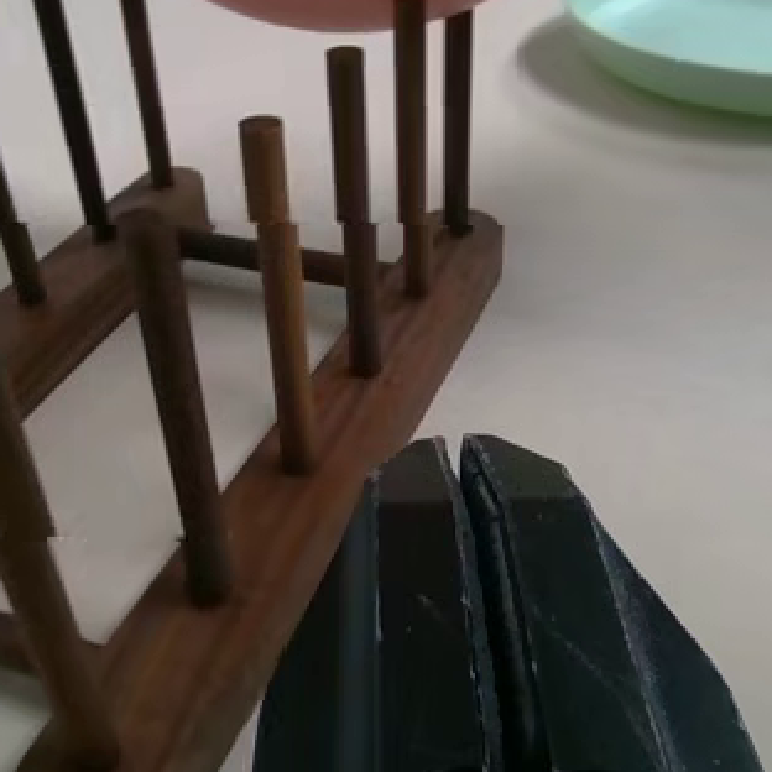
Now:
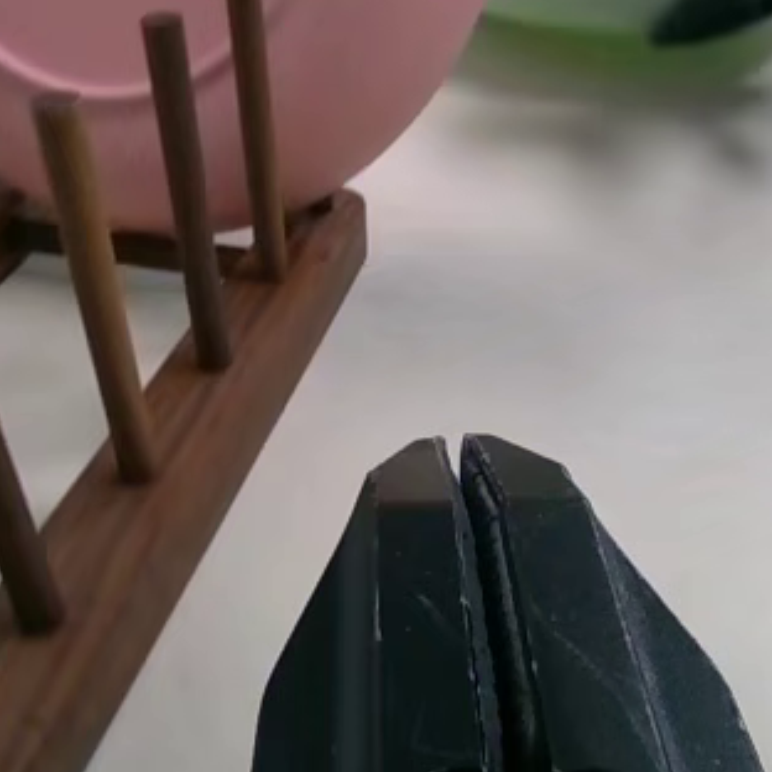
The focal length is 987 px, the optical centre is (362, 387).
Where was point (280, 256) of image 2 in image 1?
[427, 273]
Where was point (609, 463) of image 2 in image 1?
[739, 486]
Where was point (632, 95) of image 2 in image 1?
[766, 129]
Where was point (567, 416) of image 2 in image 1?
[698, 439]
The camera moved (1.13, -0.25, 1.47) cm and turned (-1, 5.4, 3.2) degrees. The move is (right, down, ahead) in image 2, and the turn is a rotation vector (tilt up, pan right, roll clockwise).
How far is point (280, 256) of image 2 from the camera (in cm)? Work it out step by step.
Same point in image 1: (427, 273)
Lens distortion: small
With the camera's turn undone = (427, 273) rotated by (1, -5.4, -3.2) degrees = (327, 255)
Disparity in x = 327 - 280 = 47 px
Pixels from centre = 327 - 362 = -35 px
Depth = (focal length * move right - pixels from centre * move ahead) / disparity = (987 * 1.13 - (-35) * 1.47) / 47 = (1115.31 - (-51.45)) / 47 = 1166.76 / 47 = 24.8 cm
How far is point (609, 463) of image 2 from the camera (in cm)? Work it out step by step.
Same point in image 1: (739, 486)
Lens distortion: small
With the camera's turn undone = (739, 486) rotated by (1, -5.4, -3.2) degrees = (640, 448)
Disparity in x = 640 - 609 = 31 px
Pixels from centre = 640 - 362 = 278 px
Depth = (focal length * move right - pixels from centre * move ahead) / disparity = (987 * 1.13 - 278 * 1.47) / 31 = (1115.31 - 408.66) / 31 = 706.65 / 31 = 22.8 cm
